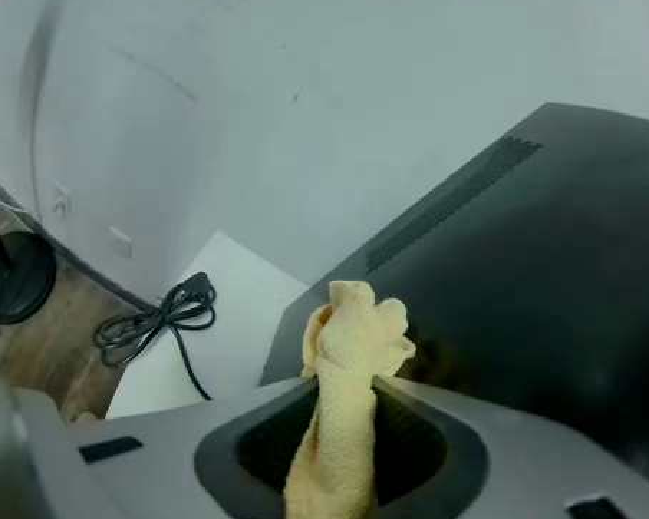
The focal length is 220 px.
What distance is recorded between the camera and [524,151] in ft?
0.413

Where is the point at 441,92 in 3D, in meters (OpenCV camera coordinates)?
(0.208, -0.316, 0.314)

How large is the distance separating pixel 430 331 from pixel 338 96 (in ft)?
1.333

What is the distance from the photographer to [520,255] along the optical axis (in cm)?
9.0

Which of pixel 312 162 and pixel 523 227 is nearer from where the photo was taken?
pixel 523 227

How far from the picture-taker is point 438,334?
0.352 feet

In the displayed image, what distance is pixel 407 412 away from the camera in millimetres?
67

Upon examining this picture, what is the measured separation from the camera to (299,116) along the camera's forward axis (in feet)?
1.192

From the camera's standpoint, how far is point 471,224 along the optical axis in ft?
0.447

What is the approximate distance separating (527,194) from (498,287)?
73 mm

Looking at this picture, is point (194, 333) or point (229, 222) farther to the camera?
point (229, 222)

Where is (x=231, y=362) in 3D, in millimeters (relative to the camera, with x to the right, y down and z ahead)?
(-134, 144, 279)

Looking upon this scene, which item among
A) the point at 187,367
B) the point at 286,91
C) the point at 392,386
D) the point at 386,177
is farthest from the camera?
the point at 386,177

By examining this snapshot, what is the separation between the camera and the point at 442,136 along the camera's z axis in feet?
1.188

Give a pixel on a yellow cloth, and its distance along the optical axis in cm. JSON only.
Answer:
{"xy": [339, 387], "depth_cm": 9.0}

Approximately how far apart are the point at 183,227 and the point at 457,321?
0.593 meters

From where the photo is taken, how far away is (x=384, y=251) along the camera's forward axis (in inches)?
8.56

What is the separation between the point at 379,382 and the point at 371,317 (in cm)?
3.2
